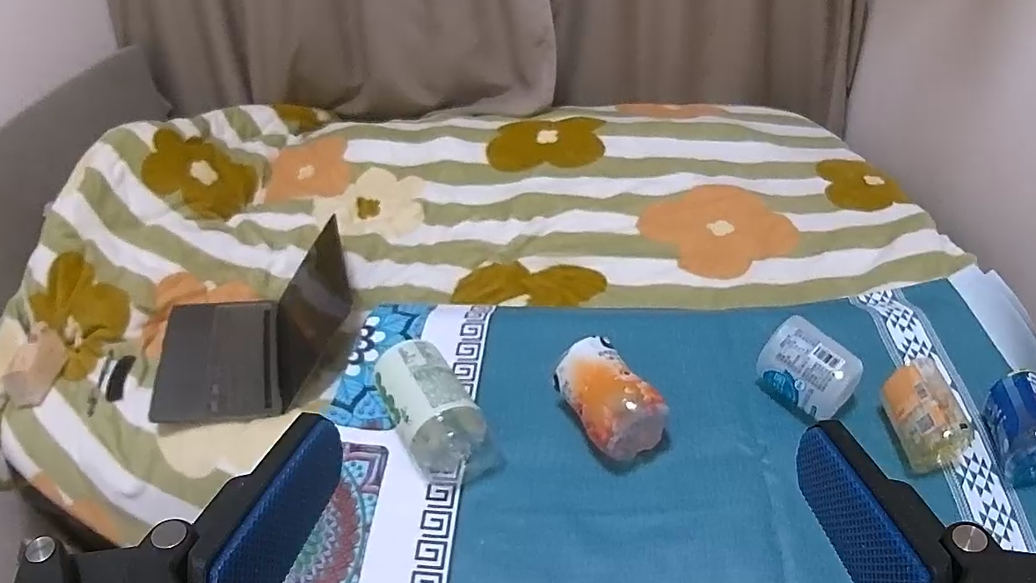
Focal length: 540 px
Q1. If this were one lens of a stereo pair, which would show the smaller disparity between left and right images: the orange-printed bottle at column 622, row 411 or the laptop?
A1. the laptop

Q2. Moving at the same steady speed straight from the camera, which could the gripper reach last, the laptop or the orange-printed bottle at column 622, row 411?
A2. the laptop

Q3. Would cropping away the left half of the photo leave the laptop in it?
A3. no

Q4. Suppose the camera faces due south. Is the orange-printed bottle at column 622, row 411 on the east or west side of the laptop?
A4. west

